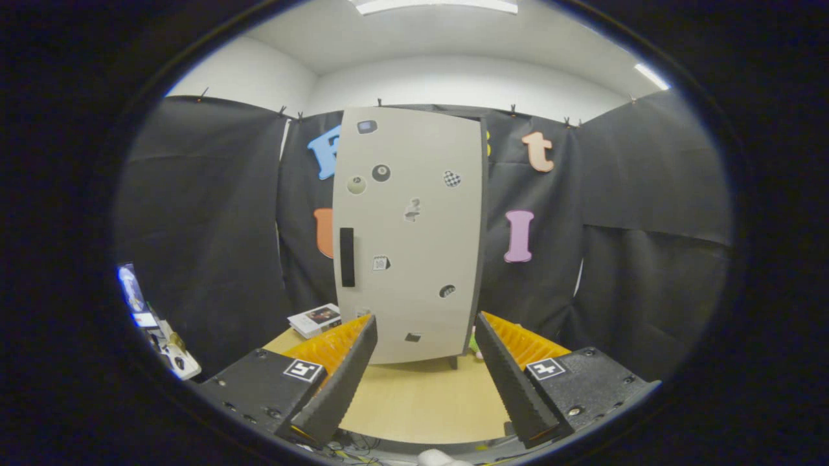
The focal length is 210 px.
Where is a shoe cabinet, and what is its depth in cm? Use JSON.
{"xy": [414, 233], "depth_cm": 49.6}
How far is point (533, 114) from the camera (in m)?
0.98
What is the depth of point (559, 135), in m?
0.95
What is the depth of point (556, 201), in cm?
100.2
